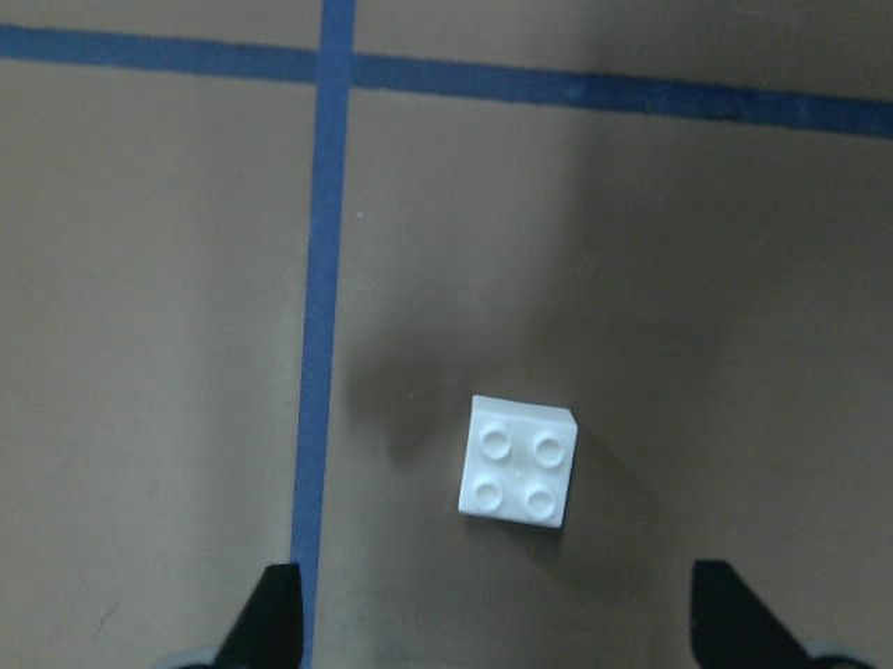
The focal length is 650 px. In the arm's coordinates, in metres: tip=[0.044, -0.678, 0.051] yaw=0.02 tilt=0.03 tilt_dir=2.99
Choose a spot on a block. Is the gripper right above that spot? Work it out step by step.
Block: pixel (519, 453)
Spot straight below the gripper: (496, 517)
Gap right in the picture ≈ 0.007 m
Gap up in the picture ≈ 0.019 m
Picture right, in the arm's axes = (cos(yaw), sin(yaw)) = (cos(0.02), sin(0.02)) = (1.000, 0.020)
Picture up, in the arm's axes = (-sin(yaw), cos(yaw)) = (-0.020, 1.000)
Move = gap right × picture right + gap up × picture up = 0.007 × (1.000, 0.020) + 0.019 × (-0.020, 1.000) = (0.007, 0.019) m
Goal = tip + move = (0.044, -0.678) + (0.007, 0.019) = (0.051, -0.659) m
Length of the move = √(0.007² + 0.019²) = 0.02025 m
Lined up (within 0.02 m)? 0.02025 ≥ 0.02, so no
